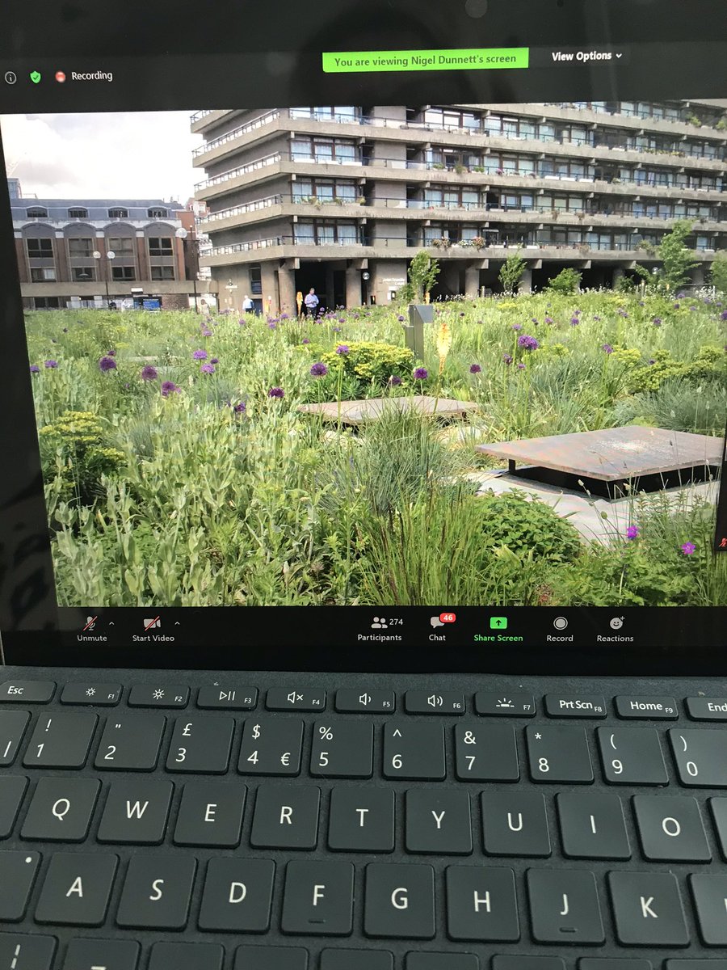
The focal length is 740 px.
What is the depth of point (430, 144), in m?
0.196
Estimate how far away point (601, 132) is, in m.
0.191
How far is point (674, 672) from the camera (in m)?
0.206
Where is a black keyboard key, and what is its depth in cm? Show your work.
Position in the image: (77, 888)
Endpoints: (44, 921), (110, 854)
Size in pixels = sqrt((110 - 44)^2 + (921 - 854)^2) = 94 px
True size ≈ 2.2 cm
Depth = focal length * true size / size in pixels = 740 * 2.2 / 94 = 17.3 cm
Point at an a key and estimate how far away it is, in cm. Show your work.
Position in the image: (648, 908)
Endpoints: (616, 872), (678, 946)
Size in pixels = sqrt((678 - 616)^2 + (946 - 872)^2) = 97 px
True size ≈ 2.1 cm
Depth = focal length * true size / size in pixels = 740 * 2.1 / 97 = 16.0 cm
